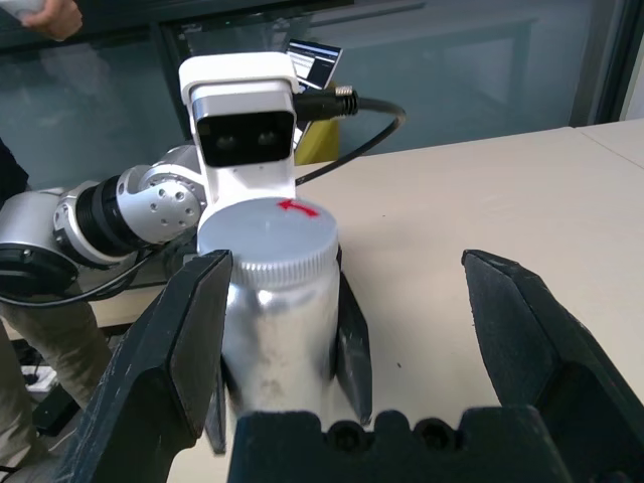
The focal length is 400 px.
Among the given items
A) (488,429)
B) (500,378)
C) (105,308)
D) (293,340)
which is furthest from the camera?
(105,308)

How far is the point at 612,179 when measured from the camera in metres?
0.544

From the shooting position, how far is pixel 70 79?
1.080 meters

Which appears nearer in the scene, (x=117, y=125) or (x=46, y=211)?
(x=46, y=211)

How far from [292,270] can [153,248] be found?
22.2cm

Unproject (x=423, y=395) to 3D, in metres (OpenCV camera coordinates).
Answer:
(0.084, 0.120, 0.303)

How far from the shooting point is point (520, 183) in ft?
1.869

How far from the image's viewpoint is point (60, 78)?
107.6 cm

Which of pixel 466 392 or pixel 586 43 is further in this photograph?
pixel 586 43

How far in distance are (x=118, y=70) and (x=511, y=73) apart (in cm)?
118.9

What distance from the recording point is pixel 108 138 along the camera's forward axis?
3.887 feet

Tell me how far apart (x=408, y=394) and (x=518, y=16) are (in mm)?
1269

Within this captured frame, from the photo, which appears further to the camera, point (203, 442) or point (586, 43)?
point (586, 43)

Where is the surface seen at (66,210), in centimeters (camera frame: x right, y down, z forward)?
(-18.5, -2.2, 29.5)

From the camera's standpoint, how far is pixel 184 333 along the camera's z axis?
8.9 centimetres

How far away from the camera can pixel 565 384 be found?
0.076 meters

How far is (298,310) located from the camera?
14.9 centimetres

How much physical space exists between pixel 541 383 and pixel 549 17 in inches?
57.64

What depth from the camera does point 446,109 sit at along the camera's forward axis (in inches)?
50.52

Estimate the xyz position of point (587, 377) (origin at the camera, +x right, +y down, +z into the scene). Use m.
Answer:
(0.051, 0.026, 0.072)

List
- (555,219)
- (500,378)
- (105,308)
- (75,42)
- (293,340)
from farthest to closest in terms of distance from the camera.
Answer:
(105,308)
(75,42)
(555,219)
(293,340)
(500,378)

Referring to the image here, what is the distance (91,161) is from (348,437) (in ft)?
4.510

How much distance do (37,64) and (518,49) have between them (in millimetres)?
1387
